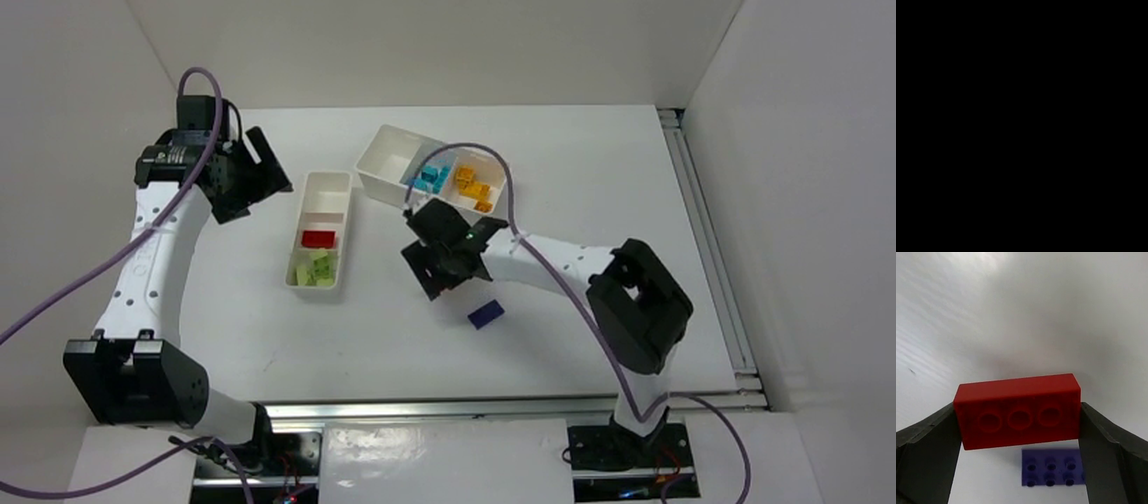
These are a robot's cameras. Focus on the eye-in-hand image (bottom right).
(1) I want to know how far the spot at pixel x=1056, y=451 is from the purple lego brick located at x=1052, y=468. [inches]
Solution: 0.6 inches.
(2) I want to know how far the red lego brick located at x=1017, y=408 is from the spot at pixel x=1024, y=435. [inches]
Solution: 0.7 inches.
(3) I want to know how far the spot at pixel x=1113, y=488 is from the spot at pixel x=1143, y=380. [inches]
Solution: 5.2 inches.
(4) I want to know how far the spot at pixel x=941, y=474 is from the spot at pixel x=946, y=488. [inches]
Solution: 0.4 inches.
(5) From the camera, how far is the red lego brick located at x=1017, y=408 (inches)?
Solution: 5.0 inches.
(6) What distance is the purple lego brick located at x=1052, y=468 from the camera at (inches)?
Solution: 8.0 inches.
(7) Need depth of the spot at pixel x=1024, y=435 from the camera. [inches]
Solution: 5.4 inches.
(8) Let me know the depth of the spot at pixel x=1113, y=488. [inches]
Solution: 3.1 inches.
